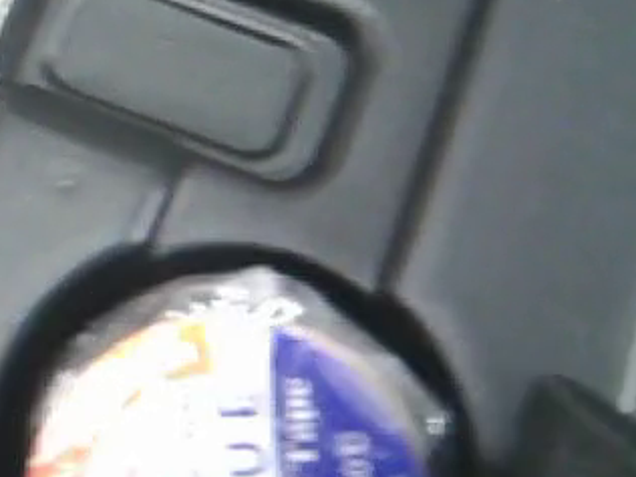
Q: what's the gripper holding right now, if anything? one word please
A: nothing
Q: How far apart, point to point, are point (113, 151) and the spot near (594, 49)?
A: I'd say 7 cm.
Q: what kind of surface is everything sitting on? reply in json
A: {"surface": "molded plastic with recesses", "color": "dark grey"}
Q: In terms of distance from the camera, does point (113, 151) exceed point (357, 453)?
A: yes
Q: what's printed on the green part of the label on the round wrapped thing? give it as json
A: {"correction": "the label has no green part, that section is blue", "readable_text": "tape"}
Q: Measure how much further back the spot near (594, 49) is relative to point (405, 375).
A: Close to 3 cm.
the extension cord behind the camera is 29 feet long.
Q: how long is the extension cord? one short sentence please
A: the extension cord is 29 feet long.
